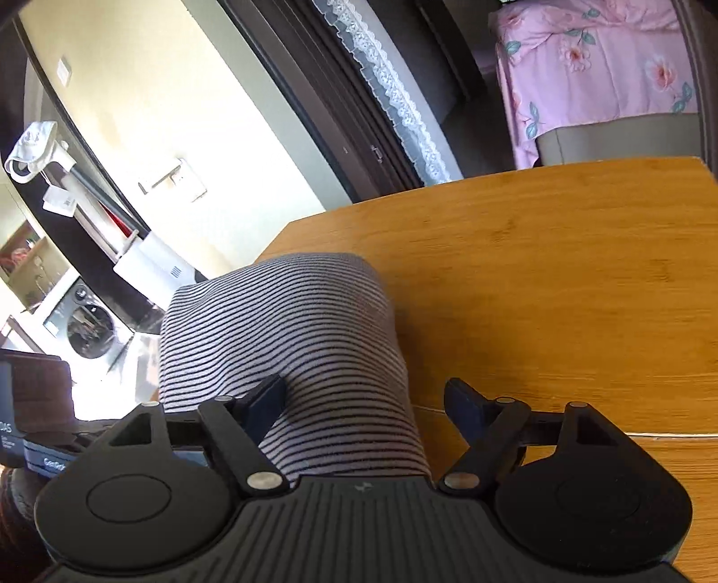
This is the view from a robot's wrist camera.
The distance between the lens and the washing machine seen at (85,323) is 2.32 metres.
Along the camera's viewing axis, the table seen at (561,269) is 0.20 metres out.
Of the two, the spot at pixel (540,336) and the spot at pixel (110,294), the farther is the spot at pixel (110,294).
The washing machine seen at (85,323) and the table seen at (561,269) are 3.47 metres apart.
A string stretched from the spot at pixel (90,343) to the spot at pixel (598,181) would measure 3.53 metres.
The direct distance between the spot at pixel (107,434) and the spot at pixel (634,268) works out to 0.26 metres.
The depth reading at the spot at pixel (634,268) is 0.16 metres.
